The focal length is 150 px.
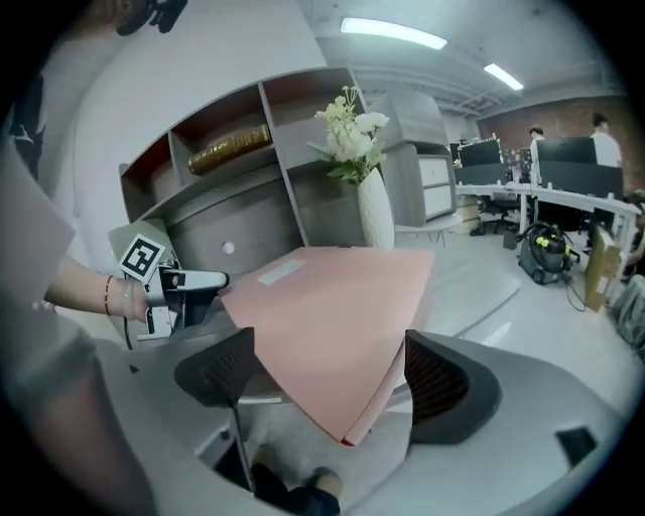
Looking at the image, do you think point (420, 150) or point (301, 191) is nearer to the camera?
point (301, 191)

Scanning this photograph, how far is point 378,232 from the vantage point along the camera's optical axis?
0.315 meters

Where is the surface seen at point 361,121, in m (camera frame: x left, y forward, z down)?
(-0.071, 0.221, -0.248)

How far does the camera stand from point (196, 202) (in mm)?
441

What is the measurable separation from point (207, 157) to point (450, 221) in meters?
1.011

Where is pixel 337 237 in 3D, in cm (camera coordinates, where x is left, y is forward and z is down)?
(-5.2, 54.4, -7.0)

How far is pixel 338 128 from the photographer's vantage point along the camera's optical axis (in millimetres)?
209

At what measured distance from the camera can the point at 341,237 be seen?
1.789 feet

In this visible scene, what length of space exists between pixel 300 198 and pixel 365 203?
259mm

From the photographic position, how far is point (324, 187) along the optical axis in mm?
484

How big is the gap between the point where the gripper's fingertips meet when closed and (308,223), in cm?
44.7

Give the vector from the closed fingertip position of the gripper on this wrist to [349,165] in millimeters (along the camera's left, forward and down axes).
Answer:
(-60, 171, -236)

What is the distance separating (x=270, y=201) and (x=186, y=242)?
0.395 metres

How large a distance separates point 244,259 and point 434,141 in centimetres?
105.1

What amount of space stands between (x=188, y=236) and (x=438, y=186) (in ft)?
3.886

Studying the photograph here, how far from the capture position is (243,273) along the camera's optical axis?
1.794 ft

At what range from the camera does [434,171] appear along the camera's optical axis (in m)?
0.613

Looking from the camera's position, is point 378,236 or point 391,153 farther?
point 391,153

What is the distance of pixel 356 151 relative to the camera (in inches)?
9.32

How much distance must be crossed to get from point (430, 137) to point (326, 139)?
572 millimetres

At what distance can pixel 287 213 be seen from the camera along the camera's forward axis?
1.657ft

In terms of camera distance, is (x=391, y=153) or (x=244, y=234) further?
(x=391, y=153)

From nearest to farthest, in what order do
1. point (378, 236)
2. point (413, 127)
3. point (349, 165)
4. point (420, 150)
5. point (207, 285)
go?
point (207, 285), point (349, 165), point (378, 236), point (413, 127), point (420, 150)

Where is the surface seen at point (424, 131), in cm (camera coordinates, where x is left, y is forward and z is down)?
(-49.1, 52.5, -60.2)

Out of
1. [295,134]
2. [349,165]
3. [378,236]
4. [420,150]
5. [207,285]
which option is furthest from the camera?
[420,150]

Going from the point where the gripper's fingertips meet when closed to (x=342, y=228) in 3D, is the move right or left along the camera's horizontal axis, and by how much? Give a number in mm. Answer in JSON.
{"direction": "right", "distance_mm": 77}
